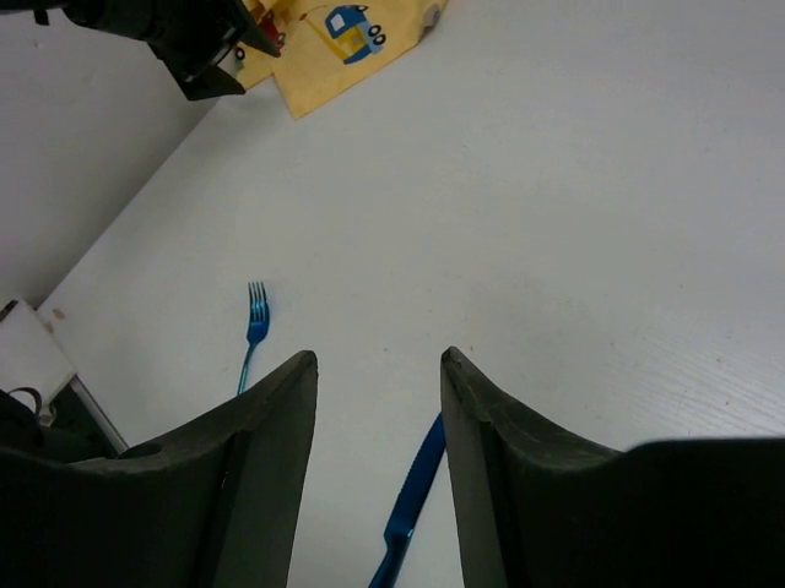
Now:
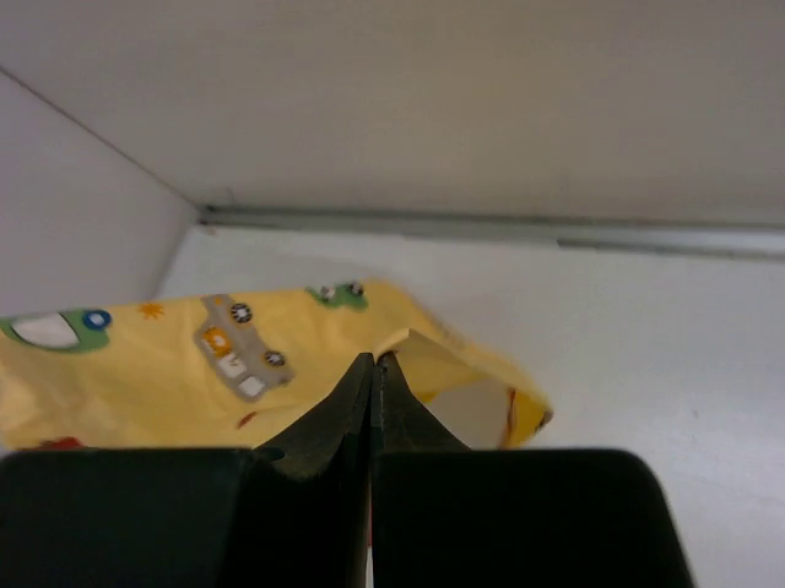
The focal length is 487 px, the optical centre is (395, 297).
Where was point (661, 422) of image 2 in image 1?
out of view
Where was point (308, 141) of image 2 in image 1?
out of view
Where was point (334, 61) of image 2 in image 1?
out of view
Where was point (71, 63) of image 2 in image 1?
out of view
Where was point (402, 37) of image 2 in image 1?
out of view
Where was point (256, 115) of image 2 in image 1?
out of view
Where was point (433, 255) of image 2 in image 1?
out of view
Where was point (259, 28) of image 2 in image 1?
out of view
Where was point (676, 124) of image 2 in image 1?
out of view
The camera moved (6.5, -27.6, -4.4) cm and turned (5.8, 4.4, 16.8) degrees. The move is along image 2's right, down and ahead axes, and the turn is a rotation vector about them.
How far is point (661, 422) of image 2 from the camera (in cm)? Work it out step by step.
Match in image 1: out of view, so can't triangulate
Depth ≈ 40.0 cm
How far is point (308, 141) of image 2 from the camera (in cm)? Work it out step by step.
Match in image 1: out of view, so can't triangulate
Depth ≈ 53.9 cm
